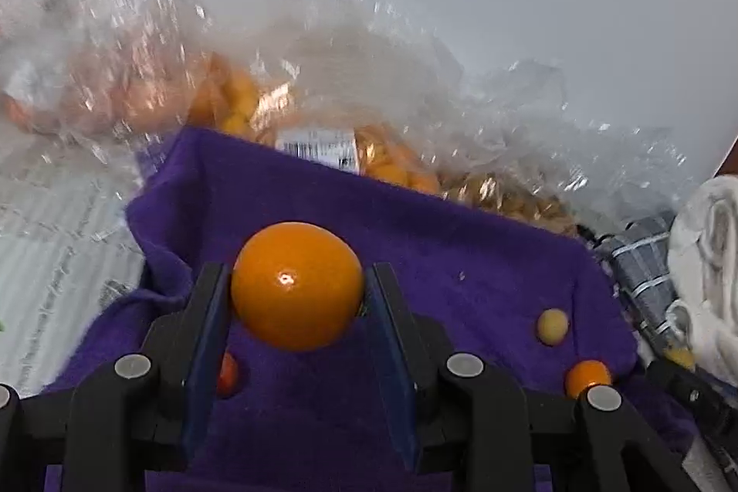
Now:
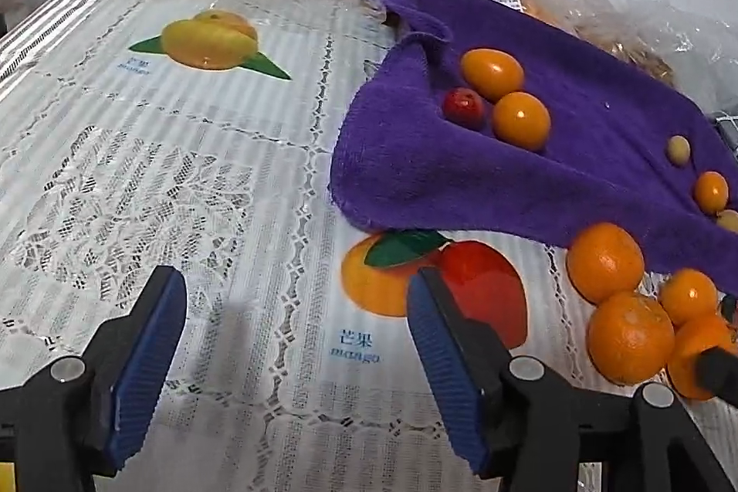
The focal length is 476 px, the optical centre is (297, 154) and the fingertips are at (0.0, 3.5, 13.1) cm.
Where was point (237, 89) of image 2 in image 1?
out of view
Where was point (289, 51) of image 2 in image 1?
[14, 276]
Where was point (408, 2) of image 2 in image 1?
[158, 213]
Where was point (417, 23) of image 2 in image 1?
[150, 256]
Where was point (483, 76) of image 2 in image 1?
[264, 300]
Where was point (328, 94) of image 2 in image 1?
[39, 354]
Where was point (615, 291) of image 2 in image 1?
out of view
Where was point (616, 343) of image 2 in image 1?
out of view
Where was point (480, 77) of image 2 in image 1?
[259, 302]
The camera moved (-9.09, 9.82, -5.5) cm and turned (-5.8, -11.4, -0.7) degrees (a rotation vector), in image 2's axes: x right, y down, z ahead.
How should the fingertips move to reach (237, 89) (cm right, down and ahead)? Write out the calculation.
Match in image 1: out of view, so can't triangulate
Depth by eye: about 23.6 cm
Right of the camera = (x - centre x) * depth / focal length = (237 - 297) * 23.6 / 476 = -3.0 cm
Down from the camera = (y - centre y) * depth / focal length = (89 - 154) * 23.6 / 476 = -3.2 cm
Offset = (right, down, depth) - fingertips = (-3.0, -3.2, 23.6) - (0.0, 3.5, 13.1) = (-3.0, -6.7, 10.5) cm
Between the fingers? no
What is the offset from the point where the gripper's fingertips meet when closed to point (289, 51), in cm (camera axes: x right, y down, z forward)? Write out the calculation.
Match in image 1: (14, 276)
Lens distortion: too large to triangulate
Depth by eye: about 27.5 cm
Right of the camera: about -0.5 cm
Down from the camera: about -6.1 cm
Offset = (right, down, depth) - fingertips = (-0.5, -6.1, 27.5) - (0.0, 3.5, 13.1) = (-0.5, -9.6, 14.4) cm
Between the fingers? no
